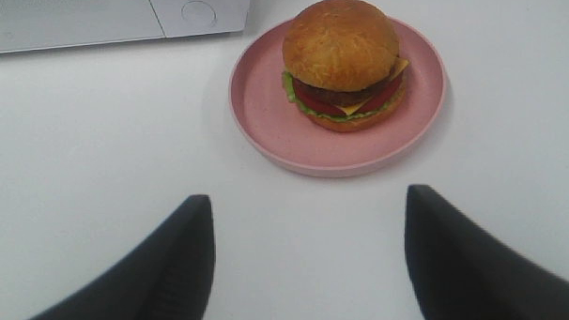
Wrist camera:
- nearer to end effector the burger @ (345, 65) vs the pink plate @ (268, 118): The burger
